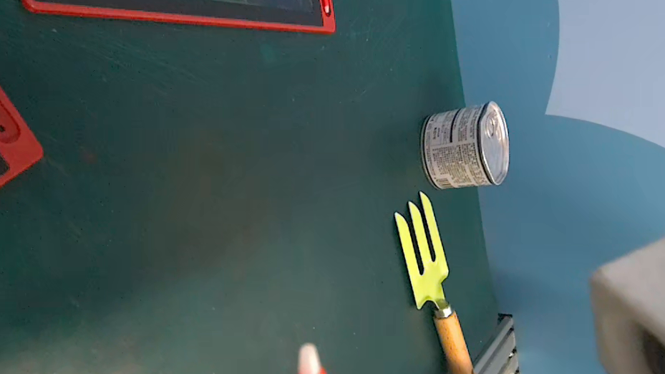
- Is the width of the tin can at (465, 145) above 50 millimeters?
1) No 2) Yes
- 2
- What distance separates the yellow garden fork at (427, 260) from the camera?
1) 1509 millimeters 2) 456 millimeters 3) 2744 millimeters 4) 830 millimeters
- 2
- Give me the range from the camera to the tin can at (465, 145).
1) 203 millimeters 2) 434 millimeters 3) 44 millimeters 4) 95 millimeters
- 2
